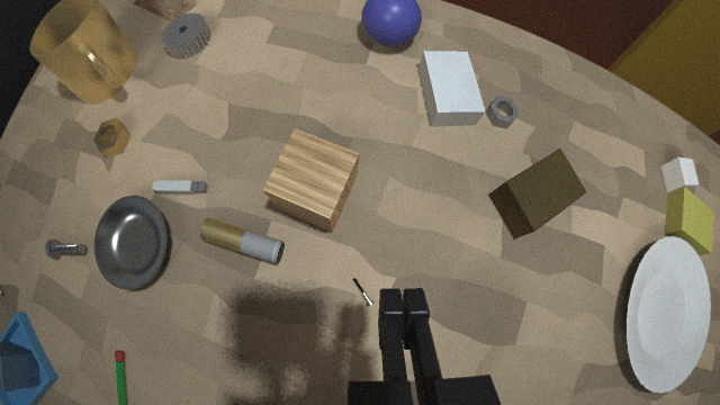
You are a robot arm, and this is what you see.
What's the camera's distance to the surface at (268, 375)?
about 9.3 inches
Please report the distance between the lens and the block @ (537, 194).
about 9.6 inches
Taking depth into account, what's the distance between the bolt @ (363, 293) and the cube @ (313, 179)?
about 3.7 inches
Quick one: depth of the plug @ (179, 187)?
about 10.3 inches
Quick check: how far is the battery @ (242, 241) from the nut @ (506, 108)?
about 10.2 inches
